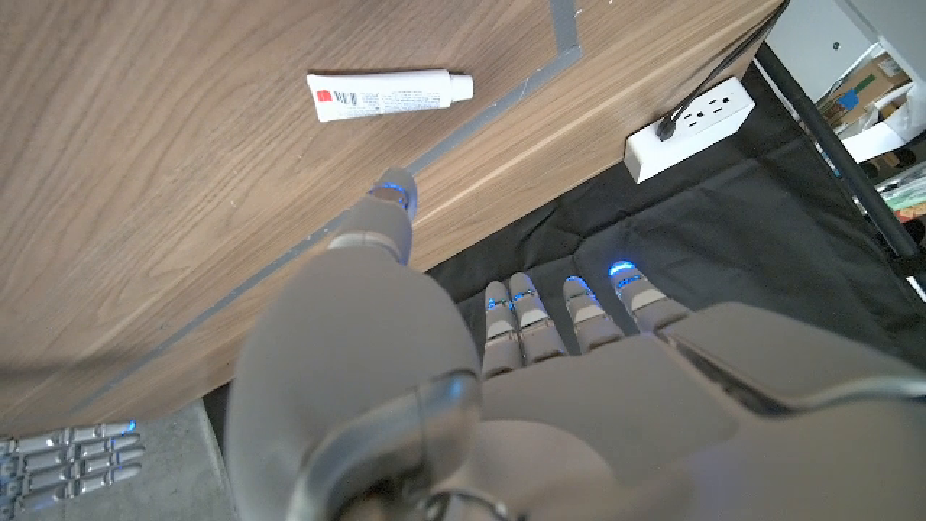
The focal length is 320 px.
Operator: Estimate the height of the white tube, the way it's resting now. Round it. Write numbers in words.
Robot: Two centimetres
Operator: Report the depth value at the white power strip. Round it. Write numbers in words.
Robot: Forty-two centimetres
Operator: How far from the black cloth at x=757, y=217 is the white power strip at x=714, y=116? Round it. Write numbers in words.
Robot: Twenty centimetres
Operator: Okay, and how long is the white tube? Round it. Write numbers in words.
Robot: Twelve centimetres
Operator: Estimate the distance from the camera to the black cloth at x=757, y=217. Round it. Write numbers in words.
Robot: Fifty-two centimetres
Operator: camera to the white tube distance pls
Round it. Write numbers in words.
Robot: Twenty-three centimetres
